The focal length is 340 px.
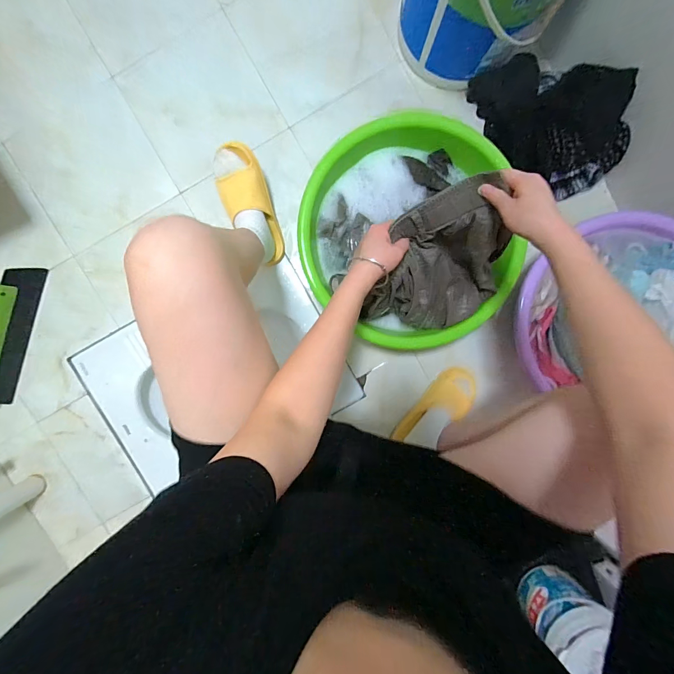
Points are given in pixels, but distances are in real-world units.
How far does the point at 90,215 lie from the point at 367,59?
74.3cm

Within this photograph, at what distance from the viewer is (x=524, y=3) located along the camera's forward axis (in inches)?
21.50

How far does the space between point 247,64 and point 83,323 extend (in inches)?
28.79

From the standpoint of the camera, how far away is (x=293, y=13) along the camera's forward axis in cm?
78.7

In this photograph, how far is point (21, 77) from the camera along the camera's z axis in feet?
2.509

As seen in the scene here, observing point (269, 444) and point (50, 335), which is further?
point (50, 335)

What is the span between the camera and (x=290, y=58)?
80.6cm

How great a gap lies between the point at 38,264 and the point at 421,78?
3.223ft

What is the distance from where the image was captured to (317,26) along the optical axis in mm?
795

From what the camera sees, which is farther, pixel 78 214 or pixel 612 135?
pixel 78 214

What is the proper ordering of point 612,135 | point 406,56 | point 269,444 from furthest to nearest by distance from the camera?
1. point 406,56
2. point 612,135
3. point 269,444

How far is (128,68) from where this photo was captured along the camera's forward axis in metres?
0.791

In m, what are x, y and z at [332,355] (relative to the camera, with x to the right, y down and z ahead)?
(-0.006, 0.023, 0.431)

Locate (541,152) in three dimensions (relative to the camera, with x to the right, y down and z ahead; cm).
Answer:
(44.4, -40.0, 73.8)

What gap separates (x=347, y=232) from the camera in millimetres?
729

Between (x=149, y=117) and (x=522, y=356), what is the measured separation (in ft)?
3.265

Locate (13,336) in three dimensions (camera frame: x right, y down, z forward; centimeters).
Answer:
(-75.5, -0.1, 79.5)

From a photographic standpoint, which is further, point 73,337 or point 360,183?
point 73,337

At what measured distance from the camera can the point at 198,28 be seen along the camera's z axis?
78.8 centimetres

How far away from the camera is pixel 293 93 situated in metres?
0.801

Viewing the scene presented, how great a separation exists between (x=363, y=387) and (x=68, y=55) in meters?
1.022

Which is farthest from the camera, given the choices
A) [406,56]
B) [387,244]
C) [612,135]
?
[406,56]

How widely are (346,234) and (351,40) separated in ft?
1.568
